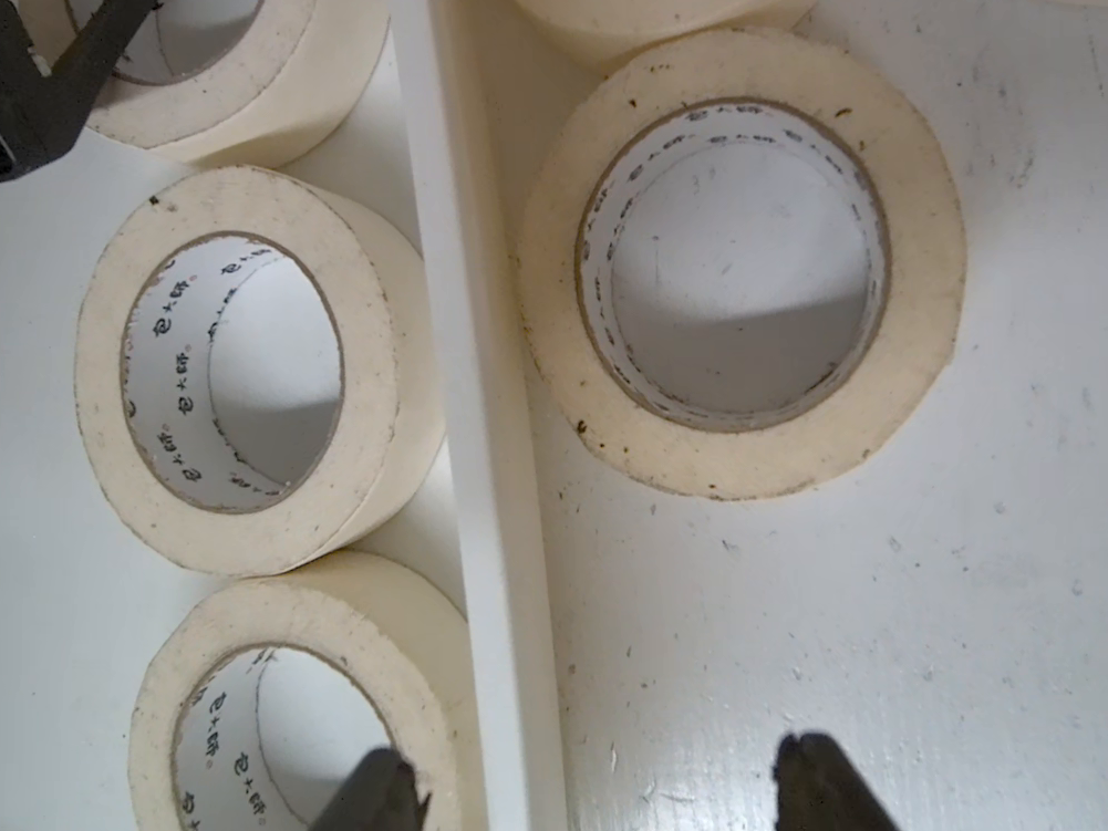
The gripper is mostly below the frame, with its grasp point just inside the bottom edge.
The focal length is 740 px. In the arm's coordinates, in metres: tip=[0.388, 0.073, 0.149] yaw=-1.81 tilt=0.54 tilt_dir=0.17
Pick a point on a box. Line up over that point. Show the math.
Box: at (523, 716)
Going straight down, the gripper lands at: (686, 561)
Offset right in the image ≈ -0.025 m
Offset up in the image ≈ -0.013 m
Image right, in the arm's axes = (cos(yaw), sin(yaw)) = (cos(-1.81), sin(-1.81)) = (-0.237, -0.972)
Image up, in the arm's axes = (-sin(yaw), cos(yaw)) = (0.972, -0.237)
Move = offset right × image right + offset up × image up = -0.025 × (-0.237, -0.972) + (-0.013) × (0.972, -0.237) = (-0.007, 0.027) m
Target = tip + move = (0.388, 0.073) + (-0.007, 0.027) = (0.381, 0.100) m
Length of the move = √((-0.007)² + 0.027²) = 0.028 m
Lined up before the move (within 0.02 m)? 0.028 ≥ 0.02, so no
